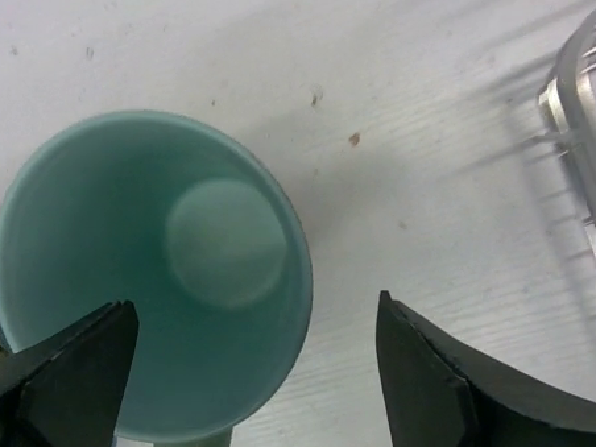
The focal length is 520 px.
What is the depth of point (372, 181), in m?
0.246
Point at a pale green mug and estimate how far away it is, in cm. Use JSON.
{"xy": [153, 263], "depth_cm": 25.0}
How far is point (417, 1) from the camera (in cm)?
23.0
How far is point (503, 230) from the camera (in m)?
0.238
